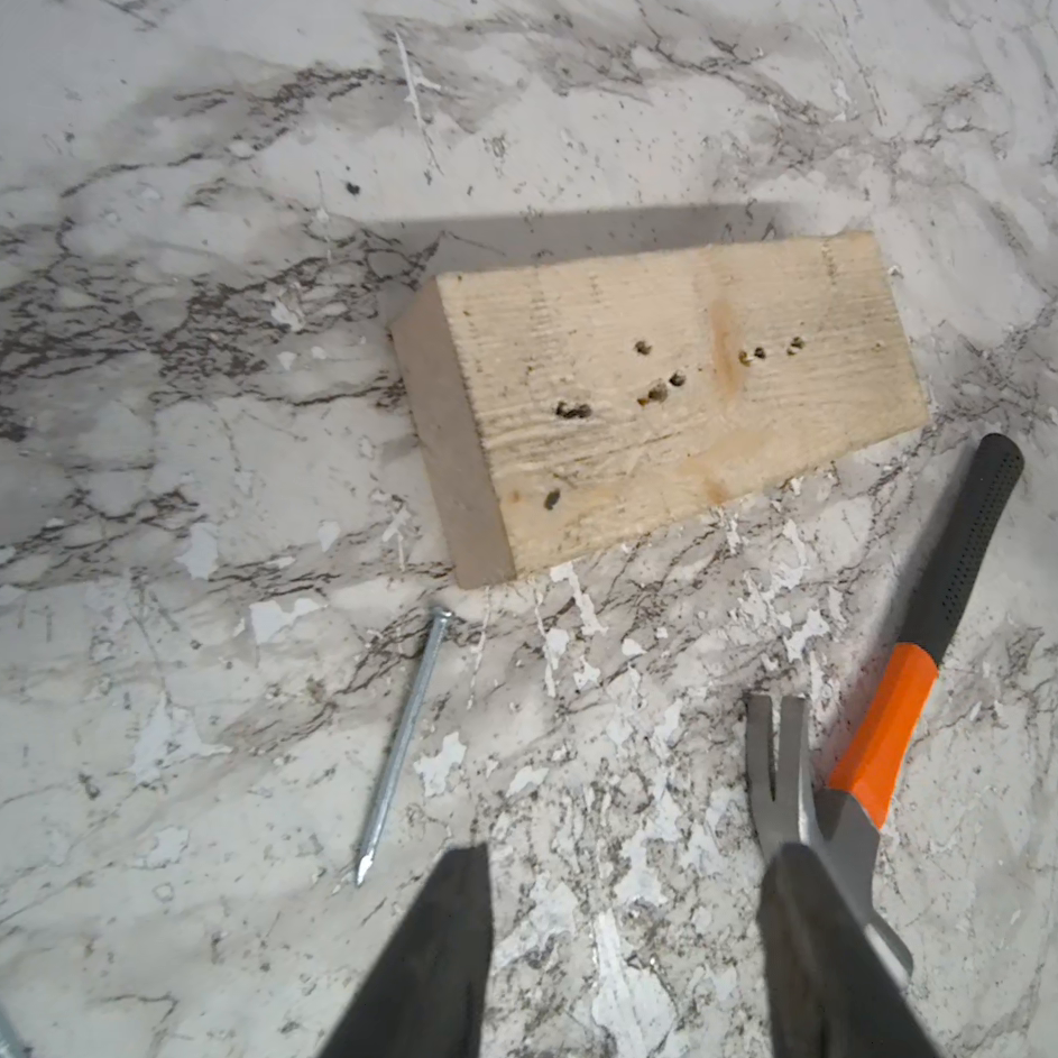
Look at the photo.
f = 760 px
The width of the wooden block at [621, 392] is 7.8 cm.
